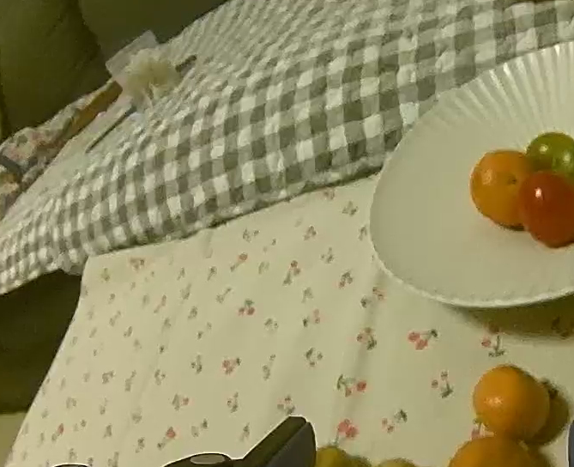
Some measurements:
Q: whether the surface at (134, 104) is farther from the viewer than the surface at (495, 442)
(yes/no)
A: yes
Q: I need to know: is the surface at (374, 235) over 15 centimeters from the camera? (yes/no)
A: yes
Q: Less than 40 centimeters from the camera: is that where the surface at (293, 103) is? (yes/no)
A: no
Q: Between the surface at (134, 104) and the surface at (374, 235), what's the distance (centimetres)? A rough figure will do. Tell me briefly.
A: roughly 52 centimeters
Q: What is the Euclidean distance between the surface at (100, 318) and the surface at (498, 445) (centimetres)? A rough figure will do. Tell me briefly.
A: Close to 46 centimeters.
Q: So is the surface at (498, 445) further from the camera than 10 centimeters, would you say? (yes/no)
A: yes
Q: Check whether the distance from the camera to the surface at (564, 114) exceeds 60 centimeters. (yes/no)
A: no
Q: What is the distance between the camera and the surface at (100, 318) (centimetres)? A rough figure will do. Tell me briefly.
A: The camera is 61 centimeters from the surface at (100, 318).
